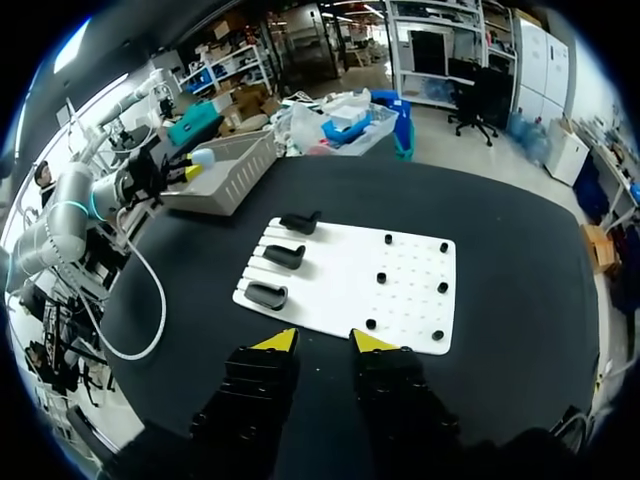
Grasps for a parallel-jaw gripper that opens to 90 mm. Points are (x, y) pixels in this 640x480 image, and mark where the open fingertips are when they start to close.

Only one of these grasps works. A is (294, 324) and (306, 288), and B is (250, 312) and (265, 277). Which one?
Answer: B

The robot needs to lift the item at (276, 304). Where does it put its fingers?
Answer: [[263, 316], [278, 282]]

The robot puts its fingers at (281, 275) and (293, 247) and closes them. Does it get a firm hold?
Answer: Yes

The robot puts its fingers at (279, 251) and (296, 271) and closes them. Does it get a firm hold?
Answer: No

